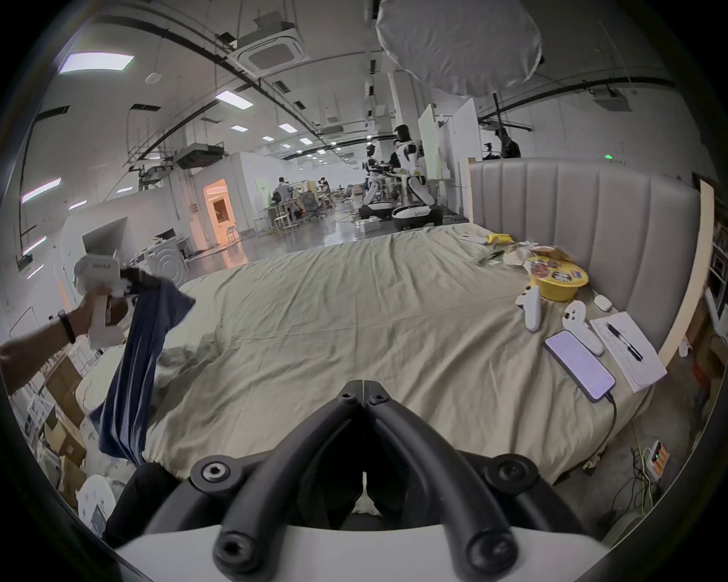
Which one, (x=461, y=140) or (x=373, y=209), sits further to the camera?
(x=373, y=209)

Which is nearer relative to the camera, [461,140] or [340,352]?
[340,352]

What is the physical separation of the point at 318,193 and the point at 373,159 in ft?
10.80

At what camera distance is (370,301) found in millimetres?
559

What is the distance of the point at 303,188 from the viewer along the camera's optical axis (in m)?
6.23

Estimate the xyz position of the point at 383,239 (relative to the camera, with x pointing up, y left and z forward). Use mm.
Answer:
(262, -96, 1070)

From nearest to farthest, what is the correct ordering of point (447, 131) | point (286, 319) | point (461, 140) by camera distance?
point (286, 319)
point (461, 140)
point (447, 131)

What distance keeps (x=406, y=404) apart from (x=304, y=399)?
6.42 inches

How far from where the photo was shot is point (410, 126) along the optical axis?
461.5 cm

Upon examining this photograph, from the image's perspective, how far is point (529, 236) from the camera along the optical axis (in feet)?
2.07

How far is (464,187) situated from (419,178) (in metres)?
0.83

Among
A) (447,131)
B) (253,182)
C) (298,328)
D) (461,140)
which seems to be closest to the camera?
(298,328)

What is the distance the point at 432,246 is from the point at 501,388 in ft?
2.23

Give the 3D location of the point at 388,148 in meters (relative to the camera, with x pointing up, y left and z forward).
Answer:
(4.838, -0.818, 6.225)

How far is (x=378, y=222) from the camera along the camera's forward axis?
3504 mm

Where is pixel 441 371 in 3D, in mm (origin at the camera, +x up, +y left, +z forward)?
(-131, -125, 320)

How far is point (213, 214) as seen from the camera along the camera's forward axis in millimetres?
6075

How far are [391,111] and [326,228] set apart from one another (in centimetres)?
485.8

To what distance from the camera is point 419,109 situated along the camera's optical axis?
14.320 ft

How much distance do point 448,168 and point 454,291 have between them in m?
3.76

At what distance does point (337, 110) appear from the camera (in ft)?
18.95

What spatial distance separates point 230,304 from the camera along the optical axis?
697 millimetres

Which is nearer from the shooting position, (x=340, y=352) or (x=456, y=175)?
(x=340, y=352)
